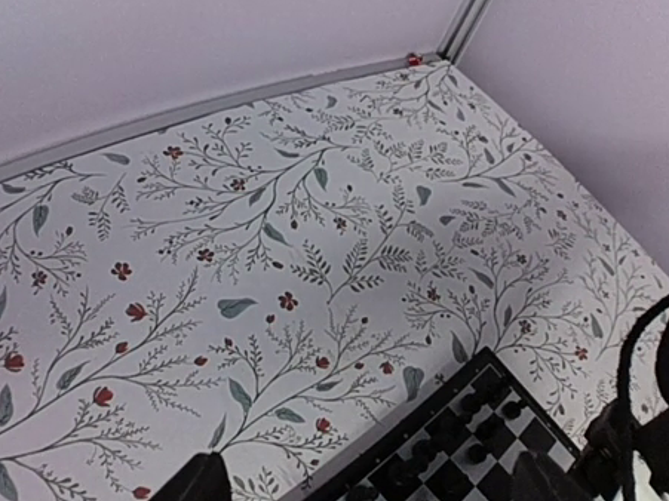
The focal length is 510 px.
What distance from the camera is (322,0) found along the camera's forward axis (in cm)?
55.0

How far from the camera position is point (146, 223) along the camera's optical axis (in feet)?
1.40

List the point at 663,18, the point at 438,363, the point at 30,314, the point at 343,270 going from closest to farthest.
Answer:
the point at 30,314 → the point at 438,363 → the point at 343,270 → the point at 663,18

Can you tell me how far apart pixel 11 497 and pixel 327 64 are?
61.0cm

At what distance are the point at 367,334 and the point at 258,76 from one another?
349 mm

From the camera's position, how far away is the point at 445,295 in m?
0.48

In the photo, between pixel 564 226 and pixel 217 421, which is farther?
pixel 564 226

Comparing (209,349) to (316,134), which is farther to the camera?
(316,134)

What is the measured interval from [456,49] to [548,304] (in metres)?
0.49

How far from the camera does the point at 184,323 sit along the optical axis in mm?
385

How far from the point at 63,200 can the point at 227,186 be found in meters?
0.16

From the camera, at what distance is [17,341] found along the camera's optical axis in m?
0.33

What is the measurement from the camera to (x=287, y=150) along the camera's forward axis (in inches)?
20.88

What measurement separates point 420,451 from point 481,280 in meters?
0.21

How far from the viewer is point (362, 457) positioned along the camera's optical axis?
1.141ft

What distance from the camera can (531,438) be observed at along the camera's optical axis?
39.2 cm

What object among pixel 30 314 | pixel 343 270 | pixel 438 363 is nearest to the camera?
pixel 30 314

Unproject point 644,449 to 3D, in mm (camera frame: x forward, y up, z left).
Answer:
(249, -123, -183)

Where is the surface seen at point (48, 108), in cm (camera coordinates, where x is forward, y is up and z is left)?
(42.3, 13.2, 27.8)

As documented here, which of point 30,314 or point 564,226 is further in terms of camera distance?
point 564,226

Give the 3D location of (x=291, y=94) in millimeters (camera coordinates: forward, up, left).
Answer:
(592, 189, 53)

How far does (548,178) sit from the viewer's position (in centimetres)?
65.6

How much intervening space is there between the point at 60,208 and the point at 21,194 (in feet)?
0.14
